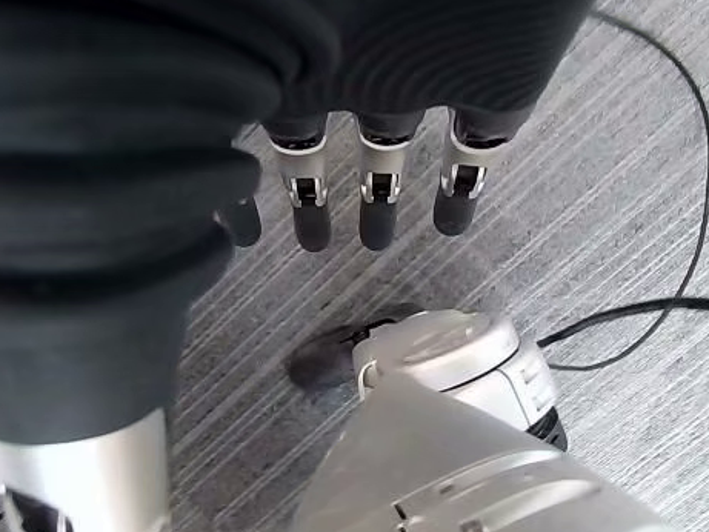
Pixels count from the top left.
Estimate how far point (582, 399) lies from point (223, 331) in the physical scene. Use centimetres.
46.1
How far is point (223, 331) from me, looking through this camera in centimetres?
61.3
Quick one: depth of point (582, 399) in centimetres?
60.0
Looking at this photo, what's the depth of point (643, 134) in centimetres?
57.5
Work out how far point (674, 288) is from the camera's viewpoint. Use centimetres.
58.6
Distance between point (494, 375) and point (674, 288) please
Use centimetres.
42.5
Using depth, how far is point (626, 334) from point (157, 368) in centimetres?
64.2
